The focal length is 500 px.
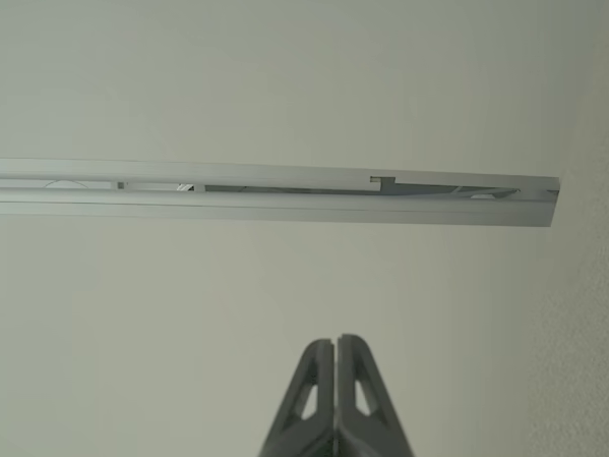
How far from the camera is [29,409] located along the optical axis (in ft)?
2.646

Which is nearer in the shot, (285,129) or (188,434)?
(285,129)

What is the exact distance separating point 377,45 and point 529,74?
18.0 centimetres

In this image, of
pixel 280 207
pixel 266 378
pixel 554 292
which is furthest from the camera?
pixel 266 378

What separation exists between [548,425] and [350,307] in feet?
1.180

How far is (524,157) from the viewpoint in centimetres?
61.7

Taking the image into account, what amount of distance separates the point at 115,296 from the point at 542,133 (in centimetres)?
60.6

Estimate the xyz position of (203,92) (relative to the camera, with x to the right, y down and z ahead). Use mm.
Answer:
(-117, -158, 606)

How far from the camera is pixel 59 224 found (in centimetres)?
68.4

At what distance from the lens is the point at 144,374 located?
76.4cm

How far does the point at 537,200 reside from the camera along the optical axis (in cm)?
62.8

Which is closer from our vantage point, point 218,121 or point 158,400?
point 218,121

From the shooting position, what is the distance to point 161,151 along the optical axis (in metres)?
0.632

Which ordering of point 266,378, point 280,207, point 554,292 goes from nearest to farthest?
1. point 554,292
2. point 280,207
3. point 266,378

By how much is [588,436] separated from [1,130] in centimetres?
69.4

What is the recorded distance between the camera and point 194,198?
0.620m

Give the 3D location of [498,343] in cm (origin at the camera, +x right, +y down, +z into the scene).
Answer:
(27.8, 16.5, 69.9)

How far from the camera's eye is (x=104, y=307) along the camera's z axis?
28.60 inches

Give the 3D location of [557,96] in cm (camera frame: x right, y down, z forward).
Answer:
(29.9, -15.6, 58.9)

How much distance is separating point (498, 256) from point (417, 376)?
216 millimetres

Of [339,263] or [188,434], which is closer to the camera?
[339,263]

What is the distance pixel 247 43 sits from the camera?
1.925ft

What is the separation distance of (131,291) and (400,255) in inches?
14.83
